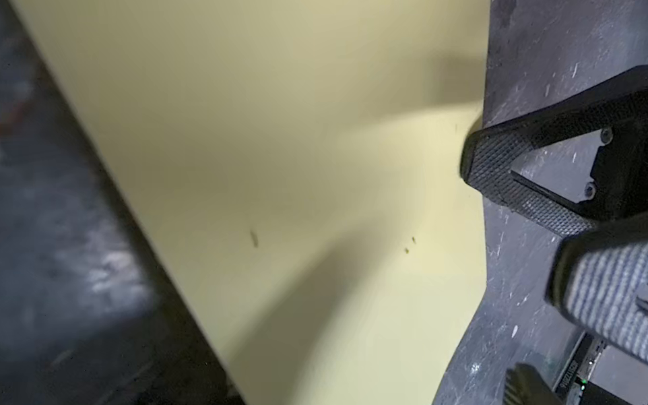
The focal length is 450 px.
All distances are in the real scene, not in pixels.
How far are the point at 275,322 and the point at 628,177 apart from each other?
0.121 meters

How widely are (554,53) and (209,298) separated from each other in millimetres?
158

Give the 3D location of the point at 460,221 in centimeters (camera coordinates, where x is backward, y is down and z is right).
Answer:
(-14.5, 0.5, 4.5)

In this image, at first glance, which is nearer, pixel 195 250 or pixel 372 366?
pixel 195 250

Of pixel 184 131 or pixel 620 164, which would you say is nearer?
pixel 184 131

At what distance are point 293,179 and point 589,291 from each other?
0.194ft

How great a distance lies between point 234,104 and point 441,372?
0.452 feet

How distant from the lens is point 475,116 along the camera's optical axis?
0.429 ft

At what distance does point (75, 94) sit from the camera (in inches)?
2.19

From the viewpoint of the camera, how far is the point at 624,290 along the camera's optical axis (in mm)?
80

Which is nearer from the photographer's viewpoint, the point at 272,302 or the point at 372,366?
the point at 272,302

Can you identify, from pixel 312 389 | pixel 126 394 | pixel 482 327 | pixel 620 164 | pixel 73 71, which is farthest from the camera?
pixel 482 327

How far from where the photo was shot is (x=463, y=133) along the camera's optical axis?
0.128 meters

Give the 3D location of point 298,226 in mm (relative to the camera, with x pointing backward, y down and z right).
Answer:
(-89, 4, -4)

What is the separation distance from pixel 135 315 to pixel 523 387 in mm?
69

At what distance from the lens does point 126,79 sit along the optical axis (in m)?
0.059

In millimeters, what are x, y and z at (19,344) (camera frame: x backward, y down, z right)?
(-63, 15, -35)

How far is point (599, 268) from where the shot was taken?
79 millimetres

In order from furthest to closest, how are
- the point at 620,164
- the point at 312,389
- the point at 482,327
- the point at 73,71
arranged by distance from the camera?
the point at 482,327
the point at 620,164
the point at 312,389
the point at 73,71

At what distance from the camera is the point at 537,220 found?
0.466 ft

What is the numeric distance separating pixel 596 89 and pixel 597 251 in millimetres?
76

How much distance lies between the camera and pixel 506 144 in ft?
0.421

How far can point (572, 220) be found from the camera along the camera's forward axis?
0.464 feet
